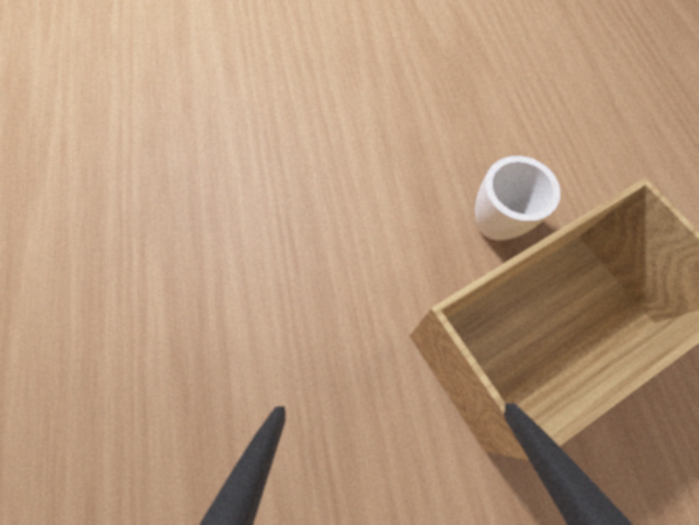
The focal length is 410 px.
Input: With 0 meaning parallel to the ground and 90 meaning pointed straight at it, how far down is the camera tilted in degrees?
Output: 69 degrees
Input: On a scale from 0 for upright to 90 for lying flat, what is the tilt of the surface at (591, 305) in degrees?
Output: 90 degrees
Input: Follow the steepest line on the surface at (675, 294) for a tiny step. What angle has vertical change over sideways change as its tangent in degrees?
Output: 90 degrees
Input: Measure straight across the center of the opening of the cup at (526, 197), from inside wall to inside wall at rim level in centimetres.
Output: 4 centimeters
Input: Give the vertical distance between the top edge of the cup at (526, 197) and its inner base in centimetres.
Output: 4 centimeters
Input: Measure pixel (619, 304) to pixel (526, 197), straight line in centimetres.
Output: 9 centimeters
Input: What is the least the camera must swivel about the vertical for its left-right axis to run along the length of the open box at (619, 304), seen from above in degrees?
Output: 31 degrees
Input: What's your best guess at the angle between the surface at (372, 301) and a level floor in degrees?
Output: 0 degrees
